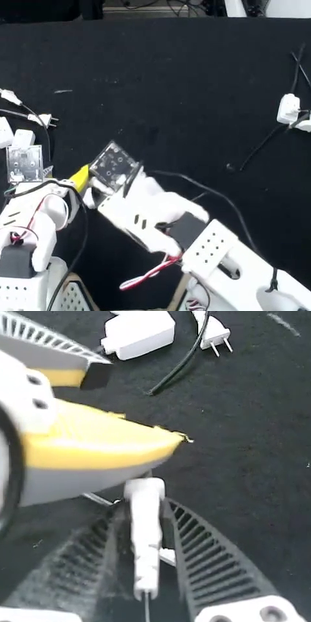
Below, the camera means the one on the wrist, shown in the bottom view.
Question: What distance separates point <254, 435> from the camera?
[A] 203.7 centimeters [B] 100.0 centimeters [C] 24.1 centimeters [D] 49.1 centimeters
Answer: [C] 24.1 centimeters

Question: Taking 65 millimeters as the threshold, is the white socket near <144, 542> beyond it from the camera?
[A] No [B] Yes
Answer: [B] Yes

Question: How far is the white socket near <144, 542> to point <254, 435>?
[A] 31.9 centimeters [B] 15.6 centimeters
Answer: [B] 15.6 centimeters

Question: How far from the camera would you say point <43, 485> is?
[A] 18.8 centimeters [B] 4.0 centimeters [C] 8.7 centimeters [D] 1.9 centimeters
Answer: [C] 8.7 centimeters

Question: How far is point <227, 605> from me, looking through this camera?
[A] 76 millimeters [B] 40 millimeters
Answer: [A] 76 millimeters

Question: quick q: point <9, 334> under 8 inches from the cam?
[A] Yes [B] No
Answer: [A] Yes

